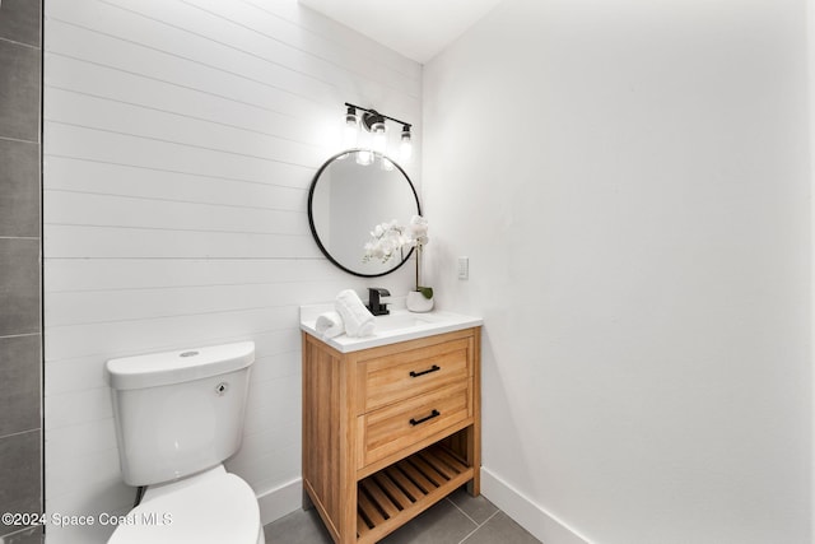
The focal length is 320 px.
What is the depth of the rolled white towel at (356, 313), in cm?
126.4
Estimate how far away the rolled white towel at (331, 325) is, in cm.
127.3
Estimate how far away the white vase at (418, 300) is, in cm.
181.1
